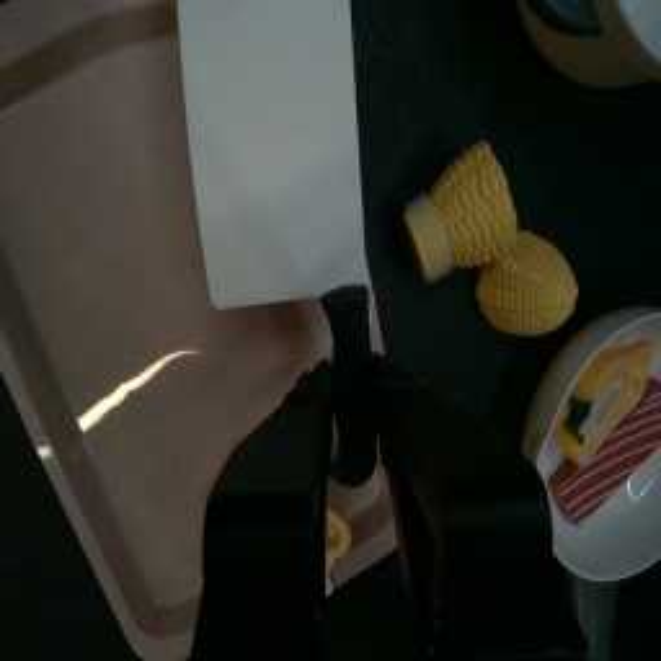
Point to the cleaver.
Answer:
(269,156)

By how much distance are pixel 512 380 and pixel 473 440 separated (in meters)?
0.135

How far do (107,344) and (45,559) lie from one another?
77 mm

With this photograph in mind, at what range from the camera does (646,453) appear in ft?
0.735

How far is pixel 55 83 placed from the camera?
0.469 ft

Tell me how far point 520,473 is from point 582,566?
0.189m

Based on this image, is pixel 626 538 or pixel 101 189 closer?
pixel 101 189

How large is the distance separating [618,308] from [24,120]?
281 millimetres

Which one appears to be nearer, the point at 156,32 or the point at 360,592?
the point at 156,32

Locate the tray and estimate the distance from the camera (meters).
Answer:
(104, 388), 0.164 meters

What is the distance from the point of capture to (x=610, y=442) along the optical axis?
0.218 meters

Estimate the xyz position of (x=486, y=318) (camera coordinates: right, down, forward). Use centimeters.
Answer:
(7.5, -0.5, 19.4)

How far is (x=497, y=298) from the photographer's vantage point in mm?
181

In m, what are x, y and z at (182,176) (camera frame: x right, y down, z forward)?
(-0.057, -0.045, 0.155)

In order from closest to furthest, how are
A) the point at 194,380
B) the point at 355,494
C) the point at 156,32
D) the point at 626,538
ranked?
the point at 156,32, the point at 194,380, the point at 355,494, the point at 626,538

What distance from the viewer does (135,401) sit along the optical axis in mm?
167

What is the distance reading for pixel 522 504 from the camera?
72mm

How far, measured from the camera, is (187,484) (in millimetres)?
176

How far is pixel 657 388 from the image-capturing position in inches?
8.74
